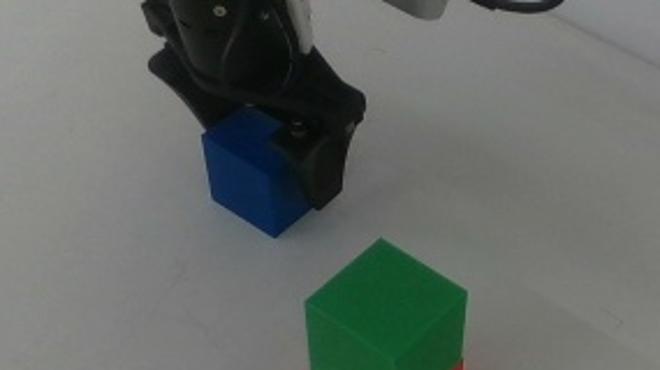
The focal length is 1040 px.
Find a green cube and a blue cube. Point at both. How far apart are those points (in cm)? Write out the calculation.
Green cube: at (383, 315), depth ~ 44.4 cm
Blue cube: at (248, 172), depth ~ 57.6 cm
Offset across the image ~ 10.9 cm
Depth offset = 57.6 - 44.4 = 13.2 cm
Straight-line distance = sqrt(offset across the image**2 + depth offset**2) = sqrt(10.9**2 + 13.2**2) = 17.1 cm
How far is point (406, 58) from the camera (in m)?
0.728
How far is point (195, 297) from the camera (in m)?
0.572
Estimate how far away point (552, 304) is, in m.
0.587
